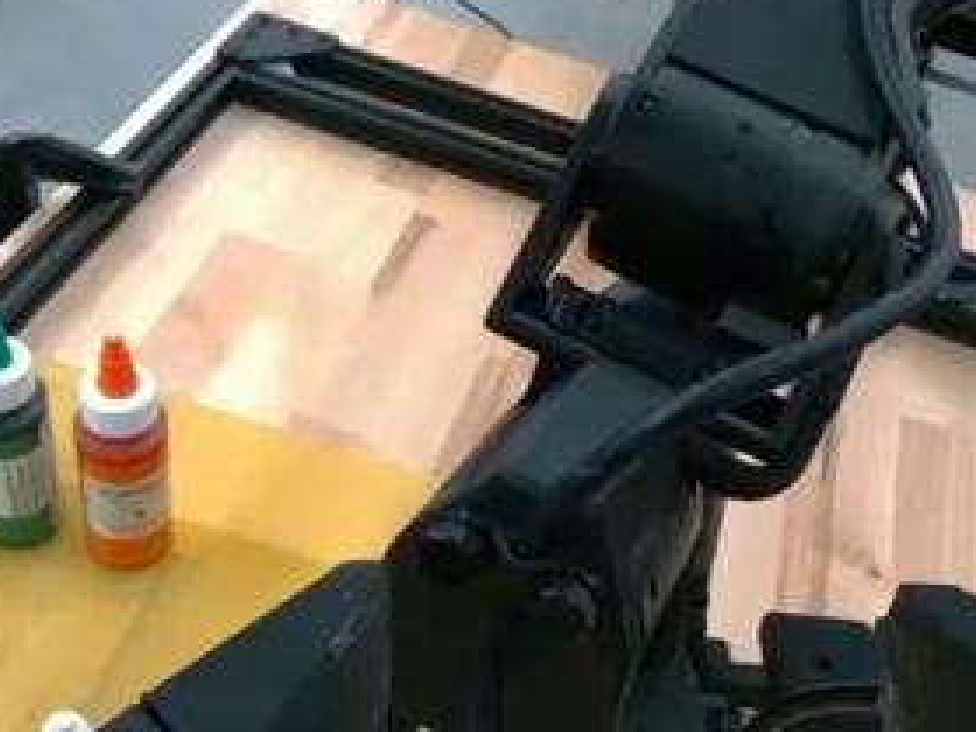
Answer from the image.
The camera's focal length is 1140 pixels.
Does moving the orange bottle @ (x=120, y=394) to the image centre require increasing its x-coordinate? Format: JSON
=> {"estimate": "yes"}
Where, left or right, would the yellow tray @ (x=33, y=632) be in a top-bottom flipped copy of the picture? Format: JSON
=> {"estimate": "left"}
